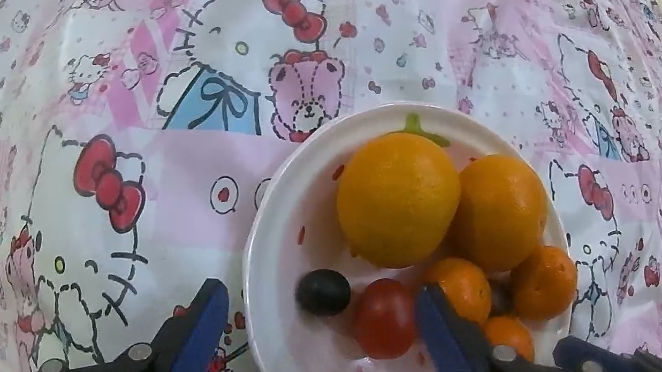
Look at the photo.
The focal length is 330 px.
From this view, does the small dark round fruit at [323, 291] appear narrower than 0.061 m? Yes
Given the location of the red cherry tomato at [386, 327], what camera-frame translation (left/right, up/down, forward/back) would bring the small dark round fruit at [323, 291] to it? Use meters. Right by 0.028 m / down by 0.016 m / back by 0.007 m
